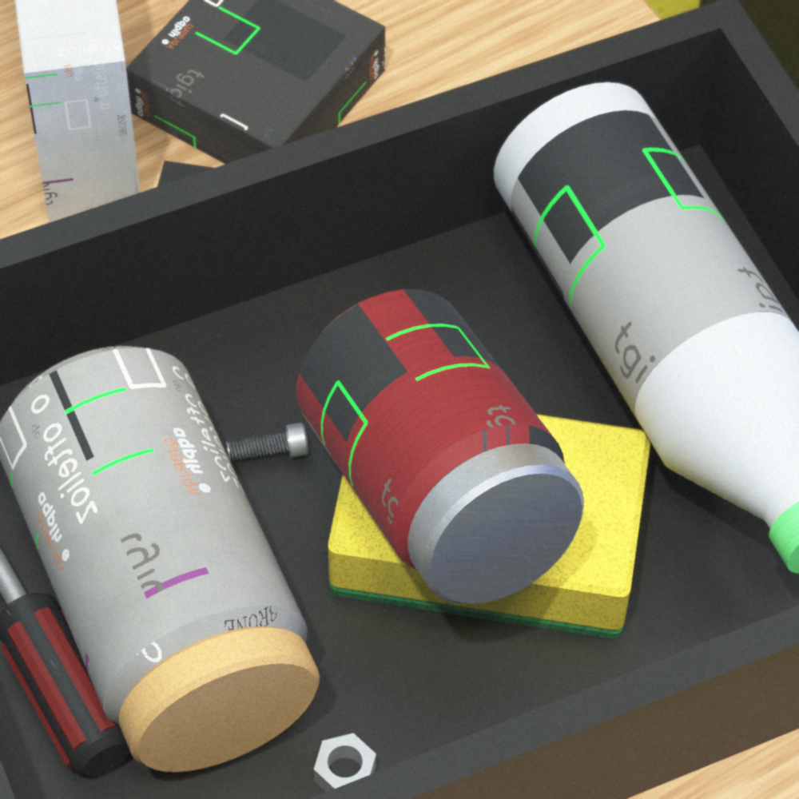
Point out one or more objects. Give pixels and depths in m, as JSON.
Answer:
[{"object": "box", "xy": [255, 73], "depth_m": 1.035}, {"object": "screwdriver", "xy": [57, 678], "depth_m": 0.890}]

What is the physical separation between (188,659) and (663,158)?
266 mm

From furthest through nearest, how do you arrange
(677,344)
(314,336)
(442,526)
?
1. (314,336)
2. (677,344)
3. (442,526)

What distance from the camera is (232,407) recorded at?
0.980 metres

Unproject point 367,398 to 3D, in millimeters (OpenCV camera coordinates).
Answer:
(-11, 0, 864)

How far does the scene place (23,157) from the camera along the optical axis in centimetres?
104.8

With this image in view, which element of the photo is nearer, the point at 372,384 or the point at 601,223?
the point at 372,384

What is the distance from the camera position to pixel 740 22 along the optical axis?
3.259 feet

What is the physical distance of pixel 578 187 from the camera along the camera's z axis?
94.4 centimetres

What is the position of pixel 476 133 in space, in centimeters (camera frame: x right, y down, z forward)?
(2.9, -10.2, 98.1)

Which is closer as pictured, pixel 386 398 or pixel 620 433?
pixel 386 398

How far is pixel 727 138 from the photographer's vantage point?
102.3 centimetres

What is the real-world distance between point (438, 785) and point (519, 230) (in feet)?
0.935

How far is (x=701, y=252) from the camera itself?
0.921 metres

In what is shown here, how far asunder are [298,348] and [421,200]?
75mm

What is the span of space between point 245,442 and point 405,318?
11.1 centimetres

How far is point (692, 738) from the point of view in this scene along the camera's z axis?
2.877 ft

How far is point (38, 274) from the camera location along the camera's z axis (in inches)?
36.91
